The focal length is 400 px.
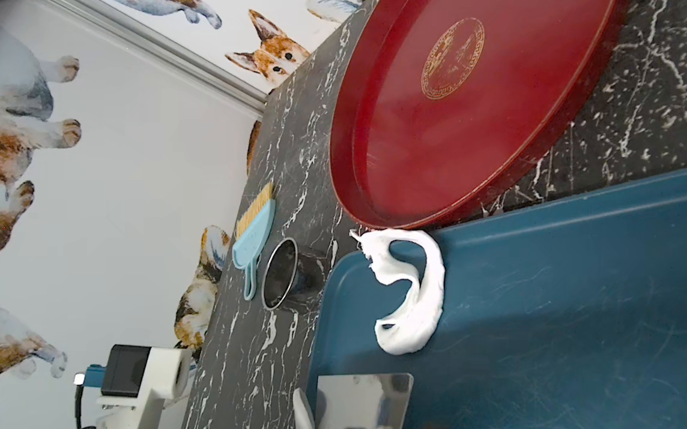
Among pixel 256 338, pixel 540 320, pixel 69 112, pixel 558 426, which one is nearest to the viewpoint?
pixel 558 426

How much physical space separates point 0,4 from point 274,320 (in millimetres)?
647

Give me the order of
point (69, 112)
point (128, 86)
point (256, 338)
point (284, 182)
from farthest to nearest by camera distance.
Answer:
point (128, 86) → point (69, 112) → point (284, 182) → point (256, 338)

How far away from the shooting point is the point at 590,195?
19.4 centimetres

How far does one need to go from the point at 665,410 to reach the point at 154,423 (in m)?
0.306

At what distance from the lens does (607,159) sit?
0.663 feet

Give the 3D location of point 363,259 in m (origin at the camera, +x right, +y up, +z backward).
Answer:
(0.019, -0.038, -0.362)

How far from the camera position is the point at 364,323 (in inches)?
13.12

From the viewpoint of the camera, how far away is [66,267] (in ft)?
2.214

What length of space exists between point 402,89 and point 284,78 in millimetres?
471

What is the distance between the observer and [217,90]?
85.3cm

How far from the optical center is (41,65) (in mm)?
712

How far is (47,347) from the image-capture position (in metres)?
0.643

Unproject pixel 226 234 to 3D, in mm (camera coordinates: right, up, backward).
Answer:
(-219, -37, -809)

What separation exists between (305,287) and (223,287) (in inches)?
12.72

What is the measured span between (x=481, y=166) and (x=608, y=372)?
14.8cm

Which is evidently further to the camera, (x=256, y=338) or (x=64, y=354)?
(x=64, y=354)

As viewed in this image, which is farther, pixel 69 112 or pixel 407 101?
pixel 69 112

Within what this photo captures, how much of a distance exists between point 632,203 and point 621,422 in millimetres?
93

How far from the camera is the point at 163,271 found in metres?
0.741

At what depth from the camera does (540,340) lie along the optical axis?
198 millimetres

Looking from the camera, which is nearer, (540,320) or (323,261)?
(540,320)

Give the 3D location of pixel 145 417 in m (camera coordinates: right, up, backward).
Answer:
(-0.132, -0.129, -0.294)
